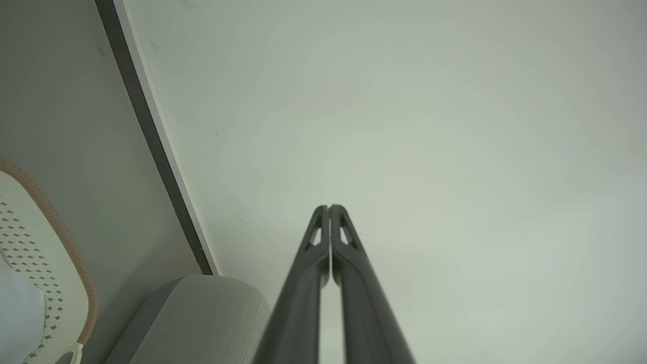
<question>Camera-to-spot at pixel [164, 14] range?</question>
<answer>Around 48.9 cm.</answer>
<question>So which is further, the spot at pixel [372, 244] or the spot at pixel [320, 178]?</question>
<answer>The spot at pixel [372, 244].</answer>
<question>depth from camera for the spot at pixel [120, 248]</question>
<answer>Around 57.7 cm.</answer>
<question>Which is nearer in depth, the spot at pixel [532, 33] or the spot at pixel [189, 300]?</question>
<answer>The spot at pixel [532, 33].</answer>
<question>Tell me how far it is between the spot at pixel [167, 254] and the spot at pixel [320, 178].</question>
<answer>Around 53.2 cm.</answer>
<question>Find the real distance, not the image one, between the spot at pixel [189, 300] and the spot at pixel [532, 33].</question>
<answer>Around 97.3 cm.</answer>
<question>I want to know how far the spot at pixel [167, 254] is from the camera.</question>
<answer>Around 74.9 cm.</answer>
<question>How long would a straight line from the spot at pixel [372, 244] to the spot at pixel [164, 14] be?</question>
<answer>Around 81.3 cm.</answer>
